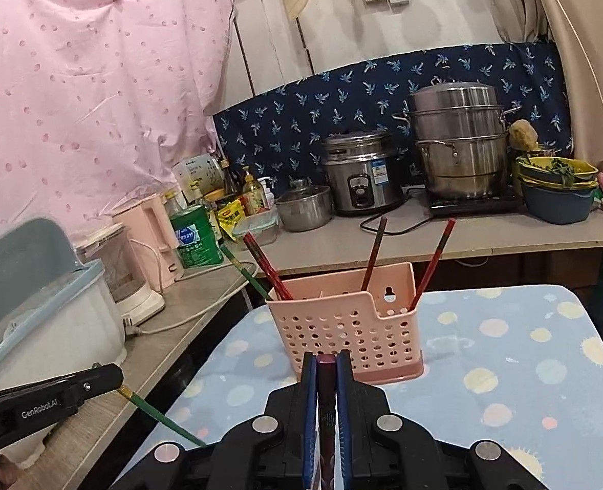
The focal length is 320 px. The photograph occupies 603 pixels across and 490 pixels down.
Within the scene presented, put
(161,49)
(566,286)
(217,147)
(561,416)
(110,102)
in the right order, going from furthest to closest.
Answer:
(217,147), (161,49), (110,102), (566,286), (561,416)

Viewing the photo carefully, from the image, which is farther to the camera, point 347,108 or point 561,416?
point 347,108

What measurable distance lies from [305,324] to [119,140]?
85.8 cm

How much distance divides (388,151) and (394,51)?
1.697ft

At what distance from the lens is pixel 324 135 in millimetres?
1209

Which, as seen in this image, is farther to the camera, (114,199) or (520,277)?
(114,199)

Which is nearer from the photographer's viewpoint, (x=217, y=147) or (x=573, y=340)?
(x=573, y=340)

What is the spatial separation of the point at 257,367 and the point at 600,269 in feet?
3.033

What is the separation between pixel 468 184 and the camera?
0.761 metres

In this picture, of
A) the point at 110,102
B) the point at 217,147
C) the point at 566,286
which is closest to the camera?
the point at 566,286

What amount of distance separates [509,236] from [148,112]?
1199mm

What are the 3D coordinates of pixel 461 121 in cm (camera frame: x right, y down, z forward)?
(39.7, -32.9, 69.6)

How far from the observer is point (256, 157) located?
1357 millimetres

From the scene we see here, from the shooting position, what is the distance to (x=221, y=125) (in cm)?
132.0

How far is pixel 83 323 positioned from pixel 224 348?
0.277 metres

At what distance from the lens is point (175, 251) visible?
853 millimetres

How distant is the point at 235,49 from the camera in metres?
1.251

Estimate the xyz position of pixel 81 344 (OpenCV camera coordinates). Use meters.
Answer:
(-0.365, 0.147, 0.409)

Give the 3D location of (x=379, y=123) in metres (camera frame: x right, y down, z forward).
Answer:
(0.283, -0.464, 1.112)

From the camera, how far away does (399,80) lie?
101.6 cm

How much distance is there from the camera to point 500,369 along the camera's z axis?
33.3cm

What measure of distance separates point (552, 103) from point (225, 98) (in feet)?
4.444

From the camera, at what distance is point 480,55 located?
86.8 centimetres
